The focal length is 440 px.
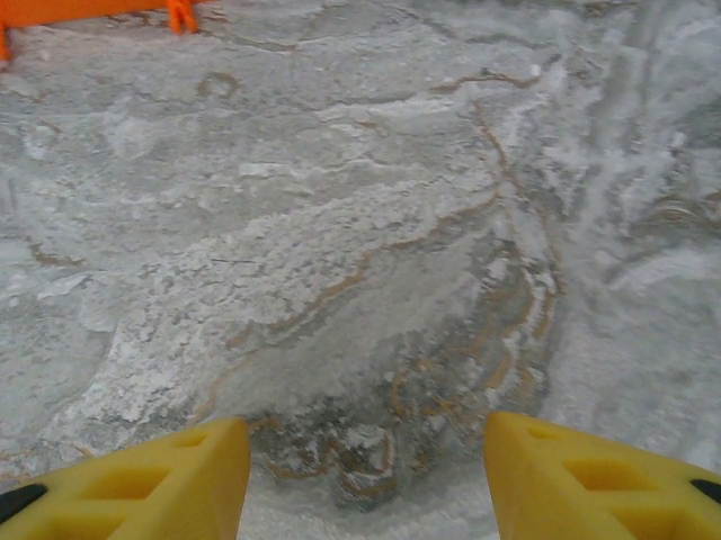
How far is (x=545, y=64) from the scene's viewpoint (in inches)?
6.97

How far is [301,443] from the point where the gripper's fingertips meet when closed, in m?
0.048

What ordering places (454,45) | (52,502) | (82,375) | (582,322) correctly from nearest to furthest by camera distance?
(52,502)
(82,375)
(582,322)
(454,45)

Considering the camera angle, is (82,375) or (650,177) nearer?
(82,375)

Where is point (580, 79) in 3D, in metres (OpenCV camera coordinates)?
(0.089, -0.078, 0.177)

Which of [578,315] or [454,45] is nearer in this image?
[578,315]

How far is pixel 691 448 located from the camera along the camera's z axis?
145mm

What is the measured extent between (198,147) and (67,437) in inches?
3.93

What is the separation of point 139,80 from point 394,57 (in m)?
0.095

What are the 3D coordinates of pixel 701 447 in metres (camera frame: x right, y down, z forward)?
(0.113, 0.059, 0.145)

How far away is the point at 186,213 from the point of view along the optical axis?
0.147 metres

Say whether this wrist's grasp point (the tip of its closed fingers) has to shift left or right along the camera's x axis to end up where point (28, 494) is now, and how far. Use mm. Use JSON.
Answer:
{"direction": "left", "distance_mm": 49}

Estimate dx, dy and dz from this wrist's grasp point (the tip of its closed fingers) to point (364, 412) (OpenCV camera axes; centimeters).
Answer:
(0.0, 0.9, 4.4)

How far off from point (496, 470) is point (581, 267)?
0.095 m

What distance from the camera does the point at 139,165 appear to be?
0.491 ft

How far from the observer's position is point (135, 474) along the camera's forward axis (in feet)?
0.236

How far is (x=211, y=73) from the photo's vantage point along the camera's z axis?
16.1 cm

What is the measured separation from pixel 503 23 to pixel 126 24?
147 millimetres

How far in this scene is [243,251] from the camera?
14.6 cm

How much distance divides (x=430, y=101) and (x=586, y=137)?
0.206ft

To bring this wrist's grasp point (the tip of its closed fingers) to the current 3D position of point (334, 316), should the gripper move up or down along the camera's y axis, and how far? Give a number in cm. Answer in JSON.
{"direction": "up", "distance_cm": 2.0}

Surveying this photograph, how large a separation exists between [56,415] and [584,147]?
20.2cm

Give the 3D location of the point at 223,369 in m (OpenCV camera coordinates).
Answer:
(-0.043, 0.031, 0.136)

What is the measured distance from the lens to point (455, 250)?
154 millimetres

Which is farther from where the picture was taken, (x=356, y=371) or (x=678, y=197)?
(x=678, y=197)

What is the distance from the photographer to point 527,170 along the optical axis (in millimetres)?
164

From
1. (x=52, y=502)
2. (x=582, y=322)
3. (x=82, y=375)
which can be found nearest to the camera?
(x=52, y=502)
